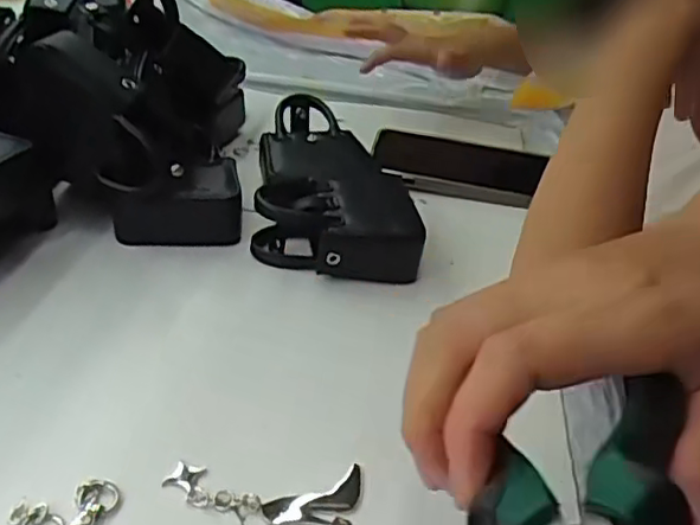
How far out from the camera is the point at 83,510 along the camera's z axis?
0.28 m

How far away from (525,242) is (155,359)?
0.763 feet

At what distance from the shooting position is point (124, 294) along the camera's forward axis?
432 mm

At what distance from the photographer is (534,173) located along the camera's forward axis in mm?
588

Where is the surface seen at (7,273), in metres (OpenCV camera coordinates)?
(-0.196, 0.006, 0.412)

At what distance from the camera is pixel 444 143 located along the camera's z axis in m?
0.59

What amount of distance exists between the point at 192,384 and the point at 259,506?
172 mm

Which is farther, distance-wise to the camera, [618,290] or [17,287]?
[17,287]

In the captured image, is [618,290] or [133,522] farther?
[133,522]

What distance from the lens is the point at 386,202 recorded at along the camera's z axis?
448 mm

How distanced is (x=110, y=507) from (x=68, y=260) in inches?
7.42

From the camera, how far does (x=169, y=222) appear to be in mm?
433

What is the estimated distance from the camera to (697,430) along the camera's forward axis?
0.19 meters

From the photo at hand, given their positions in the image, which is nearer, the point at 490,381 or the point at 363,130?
the point at 490,381

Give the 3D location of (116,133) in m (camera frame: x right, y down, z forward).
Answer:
(-0.134, -0.074, 0.410)

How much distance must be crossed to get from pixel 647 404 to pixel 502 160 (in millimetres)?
408

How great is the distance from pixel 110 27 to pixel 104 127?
0.322ft

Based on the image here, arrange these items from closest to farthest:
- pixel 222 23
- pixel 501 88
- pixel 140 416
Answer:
pixel 140 416
pixel 501 88
pixel 222 23

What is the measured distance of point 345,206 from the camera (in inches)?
16.80

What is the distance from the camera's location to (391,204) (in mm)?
446

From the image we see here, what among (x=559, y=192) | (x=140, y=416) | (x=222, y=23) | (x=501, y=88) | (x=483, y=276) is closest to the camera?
(x=559, y=192)

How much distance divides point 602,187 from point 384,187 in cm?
13.8

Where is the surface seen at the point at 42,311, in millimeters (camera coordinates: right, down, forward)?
(-177, 28, 412)
